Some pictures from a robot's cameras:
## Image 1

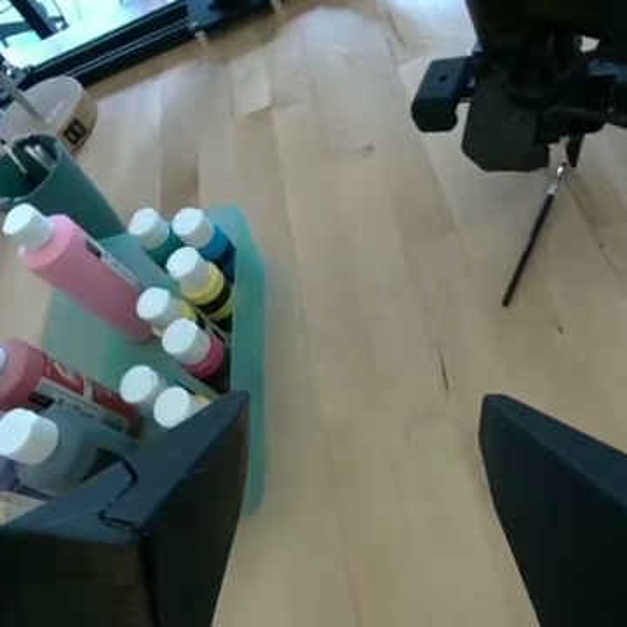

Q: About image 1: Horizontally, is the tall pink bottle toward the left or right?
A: left
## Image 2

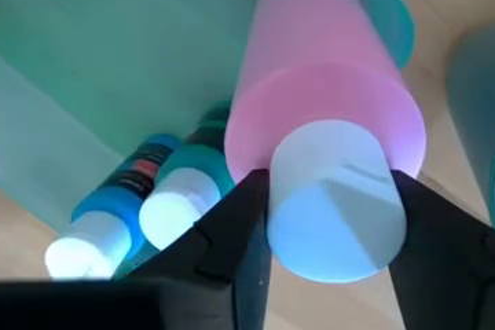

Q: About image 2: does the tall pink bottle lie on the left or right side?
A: right
